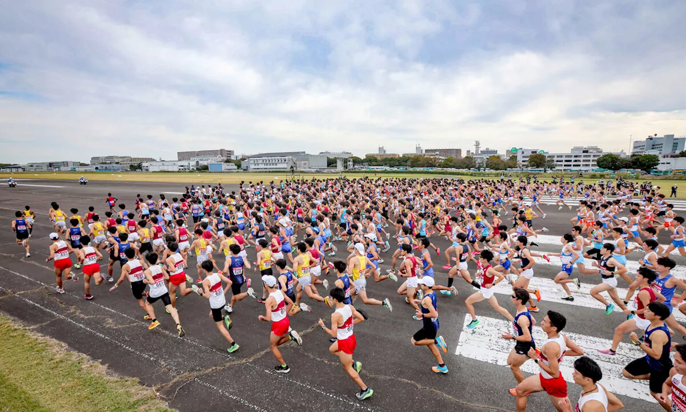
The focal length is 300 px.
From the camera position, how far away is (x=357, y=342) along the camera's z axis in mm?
6242

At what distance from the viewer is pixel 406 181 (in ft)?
134

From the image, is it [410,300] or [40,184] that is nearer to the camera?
[410,300]

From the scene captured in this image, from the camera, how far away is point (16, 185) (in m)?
49.1

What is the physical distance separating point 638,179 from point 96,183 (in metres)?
93.8

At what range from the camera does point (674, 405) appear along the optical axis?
139 inches

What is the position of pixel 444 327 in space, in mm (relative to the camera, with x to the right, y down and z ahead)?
(2331, 2780, 6781)

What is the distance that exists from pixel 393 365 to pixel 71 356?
6223mm

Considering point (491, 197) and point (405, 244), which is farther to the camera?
point (491, 197)

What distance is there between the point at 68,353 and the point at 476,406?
759 cm

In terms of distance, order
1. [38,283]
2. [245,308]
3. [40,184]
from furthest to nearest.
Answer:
1. [40,184]
2. [38,283]
3. [245,308]

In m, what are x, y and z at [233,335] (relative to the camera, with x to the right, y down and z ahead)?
(-2.41, 2.85, 6.49)

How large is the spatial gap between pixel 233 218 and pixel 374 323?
1141cm

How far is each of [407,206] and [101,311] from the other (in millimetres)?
14941

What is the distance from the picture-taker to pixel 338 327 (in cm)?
468

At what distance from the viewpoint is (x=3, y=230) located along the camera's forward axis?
17.2 metres

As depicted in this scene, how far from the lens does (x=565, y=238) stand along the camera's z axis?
27.3ft

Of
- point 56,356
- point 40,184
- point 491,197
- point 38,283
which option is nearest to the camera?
point 56,356

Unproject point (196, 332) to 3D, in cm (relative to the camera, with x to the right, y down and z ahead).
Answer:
(-328, 286, 664)

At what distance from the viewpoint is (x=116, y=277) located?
32.7 ft

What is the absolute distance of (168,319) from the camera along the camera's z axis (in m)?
7.24

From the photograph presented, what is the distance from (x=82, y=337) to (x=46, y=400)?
2.07m

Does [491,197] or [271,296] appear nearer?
[271,296]
